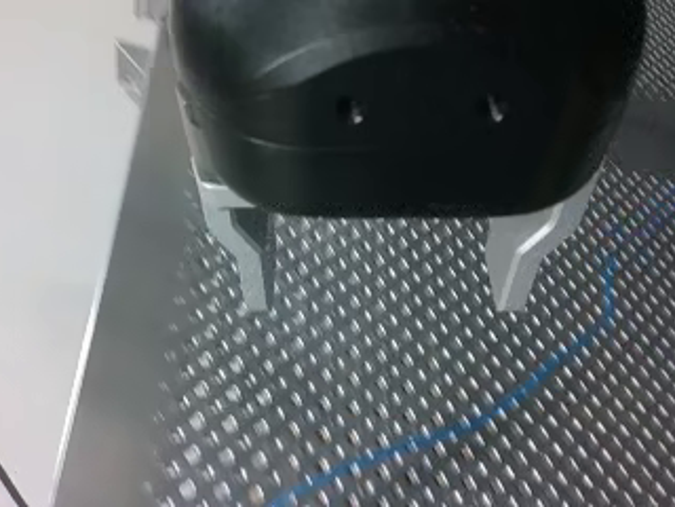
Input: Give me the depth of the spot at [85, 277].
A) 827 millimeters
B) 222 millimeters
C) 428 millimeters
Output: C
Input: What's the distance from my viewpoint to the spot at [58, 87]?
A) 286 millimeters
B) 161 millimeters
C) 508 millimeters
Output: C
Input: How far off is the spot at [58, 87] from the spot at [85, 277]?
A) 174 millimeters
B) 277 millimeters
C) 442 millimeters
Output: A
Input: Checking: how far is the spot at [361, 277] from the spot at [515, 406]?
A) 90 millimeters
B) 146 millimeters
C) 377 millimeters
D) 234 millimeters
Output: B
